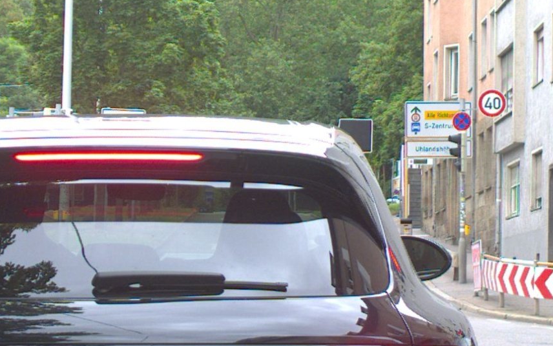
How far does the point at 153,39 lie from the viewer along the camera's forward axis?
61174 millimetres

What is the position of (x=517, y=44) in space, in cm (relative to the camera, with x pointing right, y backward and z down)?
(586, -5409, -309)

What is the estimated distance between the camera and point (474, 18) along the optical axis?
64744 mm

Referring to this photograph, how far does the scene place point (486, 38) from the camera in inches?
2482

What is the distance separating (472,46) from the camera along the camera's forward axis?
6502 centimetres

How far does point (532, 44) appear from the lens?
165 feet

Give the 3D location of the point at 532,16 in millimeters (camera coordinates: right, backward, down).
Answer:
(5895, -51320, -3582)

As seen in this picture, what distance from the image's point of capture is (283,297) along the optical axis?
4943mm

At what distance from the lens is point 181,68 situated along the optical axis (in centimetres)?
6124

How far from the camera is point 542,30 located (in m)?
50.4

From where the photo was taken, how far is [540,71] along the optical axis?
50347 millimetres
